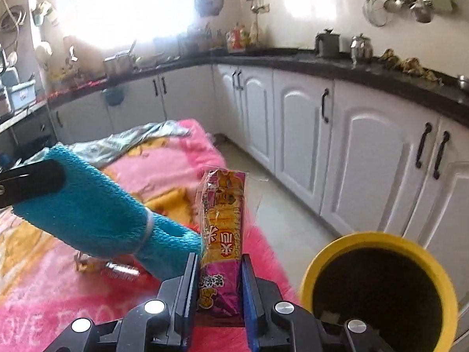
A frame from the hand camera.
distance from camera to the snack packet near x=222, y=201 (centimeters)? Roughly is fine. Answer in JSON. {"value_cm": 13}
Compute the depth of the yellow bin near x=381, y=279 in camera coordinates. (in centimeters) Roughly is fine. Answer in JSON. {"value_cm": 36}
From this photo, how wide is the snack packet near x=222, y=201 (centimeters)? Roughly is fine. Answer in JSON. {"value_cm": 2}
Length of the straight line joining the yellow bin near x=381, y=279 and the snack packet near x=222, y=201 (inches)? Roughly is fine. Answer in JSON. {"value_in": 16}
